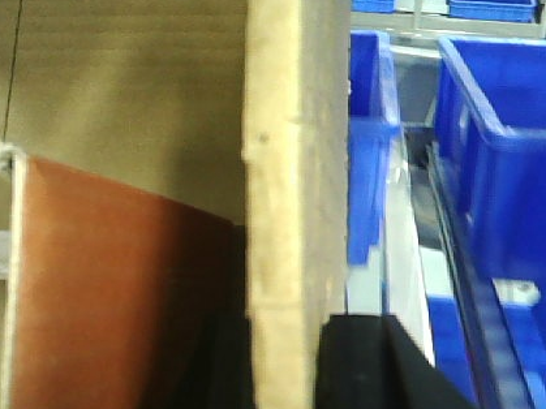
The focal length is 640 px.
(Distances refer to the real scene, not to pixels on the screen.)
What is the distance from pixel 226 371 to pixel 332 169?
0.155ft

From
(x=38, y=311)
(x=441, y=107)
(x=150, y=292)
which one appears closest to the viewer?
(x=38, y=311)

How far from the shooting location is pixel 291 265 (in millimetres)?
80

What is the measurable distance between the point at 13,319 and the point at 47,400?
0.056ft

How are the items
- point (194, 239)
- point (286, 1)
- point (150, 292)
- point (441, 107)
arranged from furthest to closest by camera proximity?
point (441, 107)
point (194, 239)
point (150, 292)
point (286, 1)

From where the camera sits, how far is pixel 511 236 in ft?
2.119

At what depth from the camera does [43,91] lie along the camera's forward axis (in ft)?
0.972

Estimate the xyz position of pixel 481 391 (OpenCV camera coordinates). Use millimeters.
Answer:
(165, 148, 511)

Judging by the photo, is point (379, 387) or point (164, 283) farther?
point (164, 283)

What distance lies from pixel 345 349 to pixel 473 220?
24.60 inches

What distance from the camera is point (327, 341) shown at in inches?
3.75

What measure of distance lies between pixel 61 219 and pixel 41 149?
20.4cm

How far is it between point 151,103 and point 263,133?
0.730ft

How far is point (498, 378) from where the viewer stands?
0.517m

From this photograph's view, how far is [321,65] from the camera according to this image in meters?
0.104

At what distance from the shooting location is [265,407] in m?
0.081

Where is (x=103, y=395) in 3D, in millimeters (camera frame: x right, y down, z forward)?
(-32, 36, 126)

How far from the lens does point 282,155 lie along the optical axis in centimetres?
7.9

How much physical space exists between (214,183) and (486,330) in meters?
0.376

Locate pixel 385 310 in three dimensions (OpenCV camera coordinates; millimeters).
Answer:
(106, 100, 609)

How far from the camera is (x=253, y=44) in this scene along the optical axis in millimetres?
82

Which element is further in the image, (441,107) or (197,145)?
(441,107)

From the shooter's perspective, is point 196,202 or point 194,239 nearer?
point 194,239
